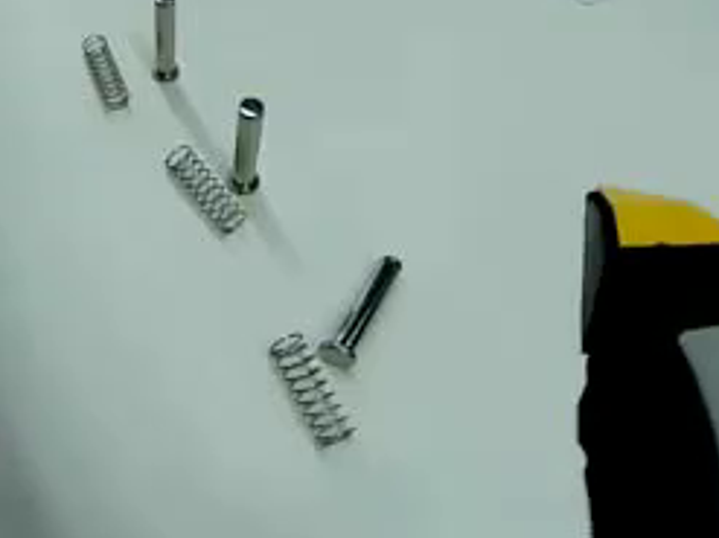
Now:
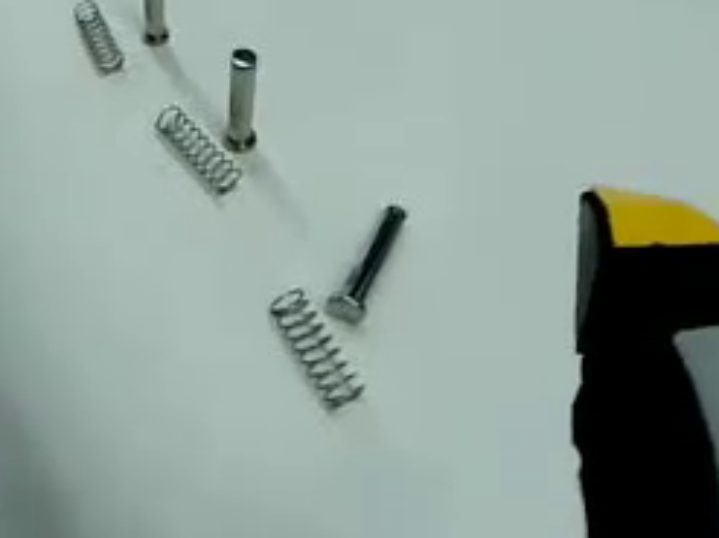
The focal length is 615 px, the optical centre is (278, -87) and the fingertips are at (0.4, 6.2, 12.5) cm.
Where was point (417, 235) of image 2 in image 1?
[411, 285]
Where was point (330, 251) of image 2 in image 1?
[325, 299]
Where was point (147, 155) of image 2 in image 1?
[152, 190]
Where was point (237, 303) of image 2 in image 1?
[235, 344]
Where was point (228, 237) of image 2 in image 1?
[230, 276]
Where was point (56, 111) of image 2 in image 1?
[63, 140]
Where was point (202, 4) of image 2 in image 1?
[214, 34]
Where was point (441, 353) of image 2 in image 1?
[430, 399]
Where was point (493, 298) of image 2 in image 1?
[484, 347]
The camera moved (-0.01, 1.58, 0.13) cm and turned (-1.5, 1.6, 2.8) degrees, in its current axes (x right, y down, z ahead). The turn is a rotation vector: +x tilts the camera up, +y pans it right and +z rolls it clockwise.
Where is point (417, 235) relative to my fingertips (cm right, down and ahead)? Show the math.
Match in image 1: (411, 285)
Lens distortion: too large to triangulate
Depth by eye ≈ 24.4 cm
Right of the camera ≈ 6.2 cm
Down from the camera ≈ 14.5 cm
From the fingertips = (right, down, depth) - fingertips = (6.2, 14.5, 24.4) - (0.4, 6.2, 12.5) = (5.8, 8.3, 11.9) cm
Would the fingertips close on that exact spot? no
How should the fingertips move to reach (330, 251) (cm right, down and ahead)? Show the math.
Match in image 1: (325, 299)
Lens distortion: too large to triangulate
Depth by eye ≈ 23.6 cm
Right of the camera ≈ 2.2 cm
Down from the camera ≈ 14.6 cm
From the fingertips = (right, down, depth) - fingertips = (2.2, 14.6, 23.6) - (0.4, 6.2, 12.5) = (1.8, 8.4, 11.1) cm
Would the fingertips close on that exact spot? no
